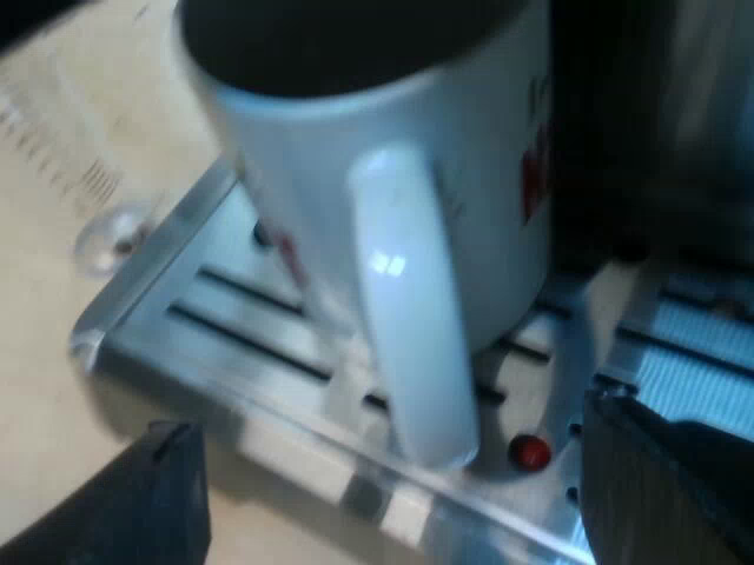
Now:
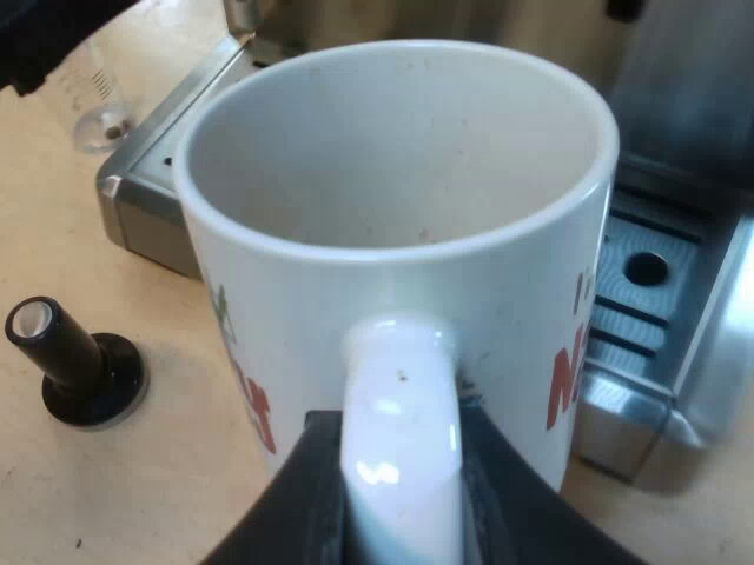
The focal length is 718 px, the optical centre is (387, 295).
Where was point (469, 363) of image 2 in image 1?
moved
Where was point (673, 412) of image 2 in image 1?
out of view
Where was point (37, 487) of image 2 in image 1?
out of view
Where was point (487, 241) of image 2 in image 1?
moved
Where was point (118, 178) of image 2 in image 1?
[99, 338]
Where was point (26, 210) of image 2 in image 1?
[8, 360]
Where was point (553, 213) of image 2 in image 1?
moved
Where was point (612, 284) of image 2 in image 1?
out of view
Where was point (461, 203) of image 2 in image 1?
out of view
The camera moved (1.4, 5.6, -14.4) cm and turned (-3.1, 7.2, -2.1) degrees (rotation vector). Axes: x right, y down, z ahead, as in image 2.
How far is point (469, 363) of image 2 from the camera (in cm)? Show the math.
In image 1: it moved, so can't triangulate
Depth ≈ 12.7 cm
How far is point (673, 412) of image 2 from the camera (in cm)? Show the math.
In image 1: out of view, so can't triangulate
Depth ≈ 28.0 cm
